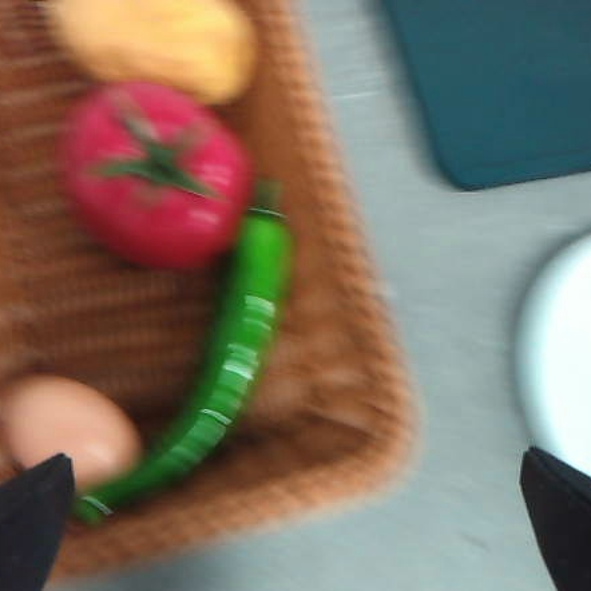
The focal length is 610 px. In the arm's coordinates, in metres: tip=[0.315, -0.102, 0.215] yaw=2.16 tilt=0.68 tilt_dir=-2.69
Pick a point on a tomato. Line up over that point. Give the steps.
Tomato: pixel (158, 174)
Going straight down, the gripper lands at: (270, 494)
Error right in the image ~ -0.049 m
Error up in the image ~ 0.132 m
Image right, in the arm's axes = (cos(yaw), sin(yaw)) = (cos(2.16), sin(2.16)) = (-0.556, 0.831)
Image up, in the arm's axes = (-sin(yaw), cos(yaw)) = (-0.831, -0.556)
Move = error right * image right + error up * image up = -0.049 * (-0.556, 0.831) + 0.132 * (-0.831, -0.556) = (-0.082, -0.114) m
Target = tip + move = (0.315, -0.102) + (-0.082, -0.114) = (0.233, -0.216) m
Distance to move = sqrt((-0.082)**2 + (-0.114)**2) = 0.140 m
Lined up already (within 0.02 m)? 0.140 >= 0.02, so no
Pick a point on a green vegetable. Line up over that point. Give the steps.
Green vegetable: pixel (246, 324)
Going straight down, the gripper lands at: (270, 494)
Error right in the image ~ -0.010 m
Error up in the image ~ 0.079 m
Image right, in the arm's axes = (cos(yaw), sin(yaw)) = (cos(2.16), sin(2.16)) = (-0.556, 0.831)
Image up, in the arm's axes = (-sin(yaw), cos(yaw)) = (-0.831, -0.556)
Move = error right * image right + error up * image up = -0.010 * (-0.556, 0.831) + 0.079 * (-0.831, -0.556) = (-0.060, -0.052) m
Target = tip + move = (0.315, -0.102) + (-0.060, -0.052) = (0.255, -0.154) m
Distance to move = sqrt((-0.060)**2 + (-0.052)**2) = 0.079 m
Lined up already (within 0.02 m)? 0.079 >= 0.02, so no
